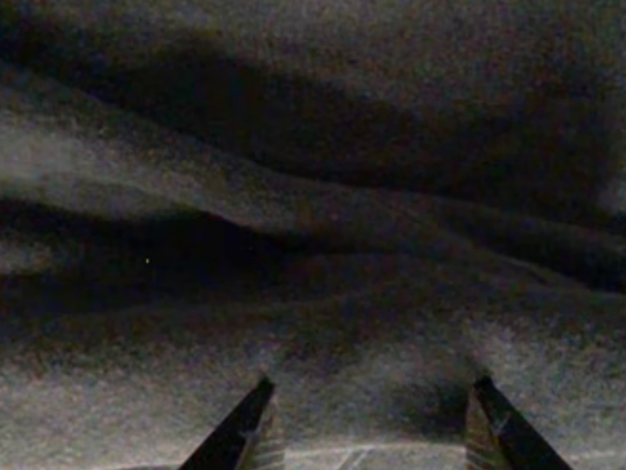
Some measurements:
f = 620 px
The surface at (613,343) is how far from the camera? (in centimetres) 10.4 centimetres.
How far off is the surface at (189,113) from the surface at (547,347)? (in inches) 3.3 inches.
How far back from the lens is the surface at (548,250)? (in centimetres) 12.8 centimetres.
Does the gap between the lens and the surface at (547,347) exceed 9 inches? No.
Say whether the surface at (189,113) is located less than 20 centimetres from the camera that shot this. Yes.
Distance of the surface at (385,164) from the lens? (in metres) 0.129 metres.
